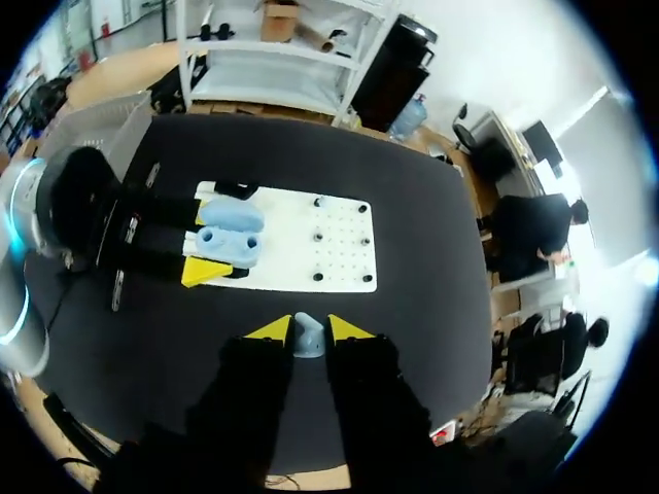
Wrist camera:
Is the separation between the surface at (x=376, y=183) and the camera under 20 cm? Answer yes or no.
No.
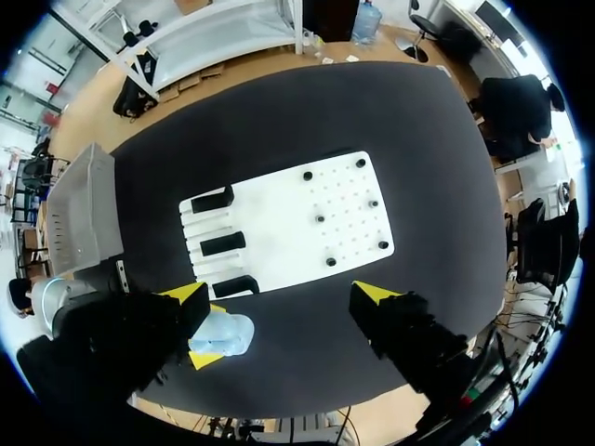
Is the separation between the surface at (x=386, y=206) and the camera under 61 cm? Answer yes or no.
Yes.
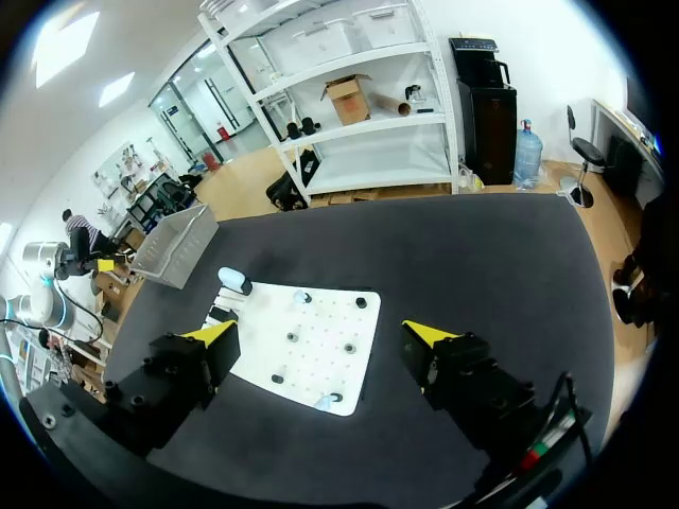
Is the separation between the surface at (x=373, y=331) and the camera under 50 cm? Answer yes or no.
Yes.
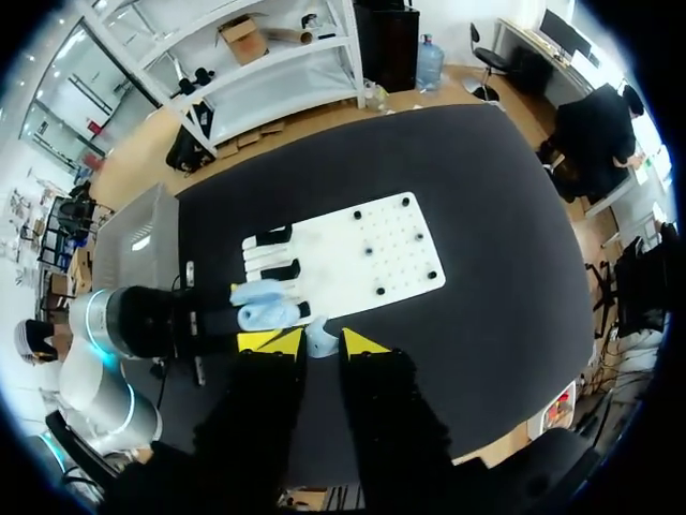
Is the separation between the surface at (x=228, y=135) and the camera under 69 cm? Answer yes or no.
No.
